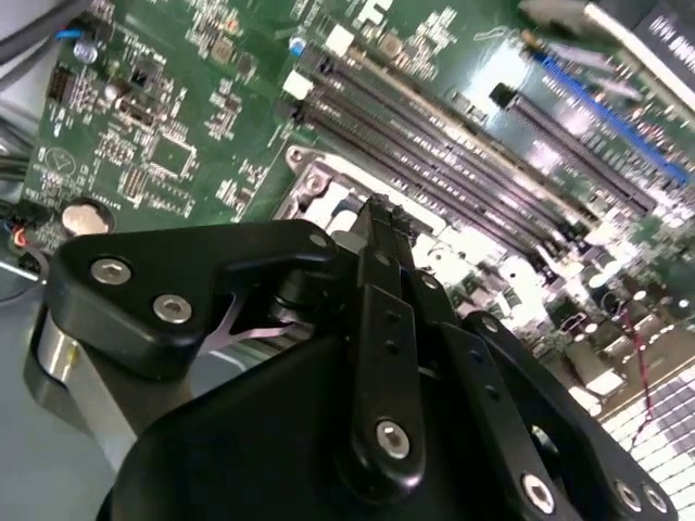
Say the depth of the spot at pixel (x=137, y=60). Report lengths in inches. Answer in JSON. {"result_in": 6.5}
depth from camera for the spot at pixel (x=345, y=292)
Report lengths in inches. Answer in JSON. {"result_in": 4.3}
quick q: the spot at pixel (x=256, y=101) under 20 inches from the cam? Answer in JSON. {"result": true}
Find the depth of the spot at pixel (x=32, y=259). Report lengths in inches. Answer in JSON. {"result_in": 8.0}
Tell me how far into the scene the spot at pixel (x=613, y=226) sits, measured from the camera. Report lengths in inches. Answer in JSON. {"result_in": 8.2}
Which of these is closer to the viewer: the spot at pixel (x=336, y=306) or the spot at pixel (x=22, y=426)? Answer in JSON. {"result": "spot at pixel (x=336, y=306)"}
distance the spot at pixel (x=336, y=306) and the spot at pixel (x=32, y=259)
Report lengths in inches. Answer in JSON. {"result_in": 6.9}
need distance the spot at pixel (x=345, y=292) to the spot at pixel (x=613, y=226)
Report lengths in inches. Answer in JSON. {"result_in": 6.5}
